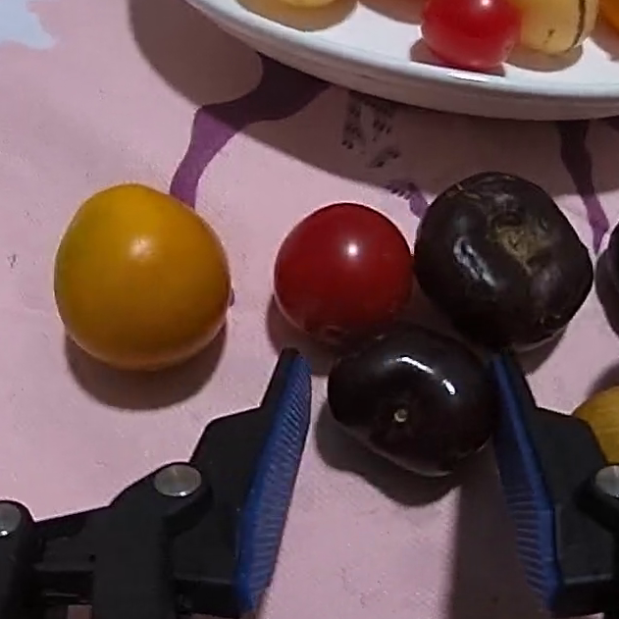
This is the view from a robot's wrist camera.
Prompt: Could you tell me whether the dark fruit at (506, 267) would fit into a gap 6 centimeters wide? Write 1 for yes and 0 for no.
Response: 1

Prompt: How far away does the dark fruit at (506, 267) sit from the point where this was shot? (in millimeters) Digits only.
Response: 122

